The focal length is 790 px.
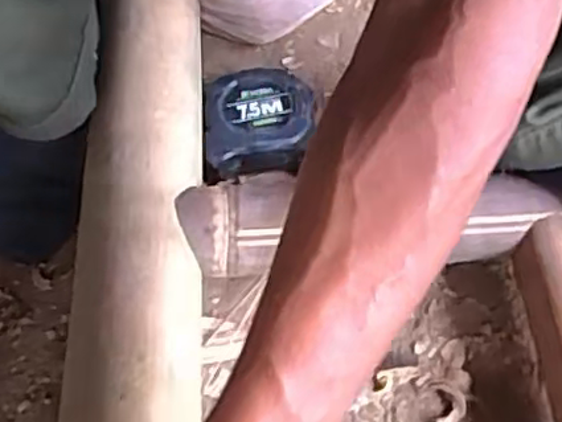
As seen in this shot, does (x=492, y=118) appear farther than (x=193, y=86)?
No

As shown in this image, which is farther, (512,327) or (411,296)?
(512,327)

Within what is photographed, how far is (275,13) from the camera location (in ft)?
2.003

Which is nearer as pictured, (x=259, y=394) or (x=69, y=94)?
(x=259, y=394)

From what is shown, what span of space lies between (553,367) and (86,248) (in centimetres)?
28.3

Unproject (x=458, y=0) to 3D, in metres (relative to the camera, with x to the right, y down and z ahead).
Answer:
(0.066, -0.078, 0.290)

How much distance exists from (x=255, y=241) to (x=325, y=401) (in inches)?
7.21

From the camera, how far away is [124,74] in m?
0.542

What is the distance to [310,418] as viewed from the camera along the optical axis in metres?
0.322

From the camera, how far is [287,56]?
645 mm

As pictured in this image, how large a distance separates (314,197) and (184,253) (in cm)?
18.0

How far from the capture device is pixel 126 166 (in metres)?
0.502

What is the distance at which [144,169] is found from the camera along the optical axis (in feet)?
1.645

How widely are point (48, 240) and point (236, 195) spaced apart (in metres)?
0.141

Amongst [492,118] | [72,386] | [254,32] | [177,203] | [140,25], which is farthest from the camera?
[254,32]

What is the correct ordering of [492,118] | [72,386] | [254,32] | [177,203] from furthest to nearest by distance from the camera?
1. [254,32]
2. [177,203]
3. [72,386]
4. [492,118]

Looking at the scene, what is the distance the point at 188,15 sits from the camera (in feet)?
1.935

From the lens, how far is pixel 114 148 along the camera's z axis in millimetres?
511

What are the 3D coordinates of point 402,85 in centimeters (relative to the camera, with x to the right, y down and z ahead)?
(4.6, -4.8, 30.0)

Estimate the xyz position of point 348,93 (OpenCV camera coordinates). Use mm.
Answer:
(28, -49, 327)

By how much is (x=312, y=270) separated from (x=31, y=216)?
295mm

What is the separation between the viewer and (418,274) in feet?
1.048

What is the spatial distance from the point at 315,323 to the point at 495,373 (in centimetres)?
23.7
